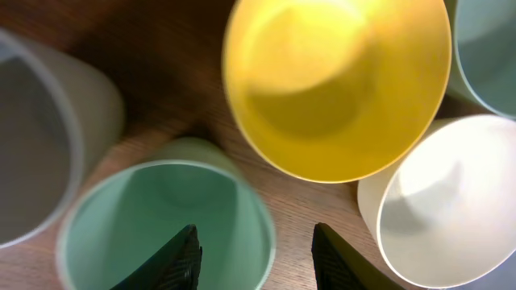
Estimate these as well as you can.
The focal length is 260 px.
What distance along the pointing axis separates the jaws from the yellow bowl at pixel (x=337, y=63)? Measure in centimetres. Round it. 11 cm
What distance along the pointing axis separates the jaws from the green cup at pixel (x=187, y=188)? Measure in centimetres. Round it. 8 cm
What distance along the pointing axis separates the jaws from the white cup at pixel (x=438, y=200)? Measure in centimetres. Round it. 10 cm
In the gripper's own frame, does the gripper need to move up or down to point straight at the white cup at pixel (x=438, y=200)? down
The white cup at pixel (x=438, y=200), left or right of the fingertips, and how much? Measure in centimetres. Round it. 15 cm right
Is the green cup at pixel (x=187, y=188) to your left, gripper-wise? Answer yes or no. yes
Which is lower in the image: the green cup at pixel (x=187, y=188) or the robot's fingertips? the robot's fingertips
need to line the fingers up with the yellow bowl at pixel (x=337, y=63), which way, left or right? right
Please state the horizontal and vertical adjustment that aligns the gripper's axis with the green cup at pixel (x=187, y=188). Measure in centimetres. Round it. 5 cm left; 3 cm down
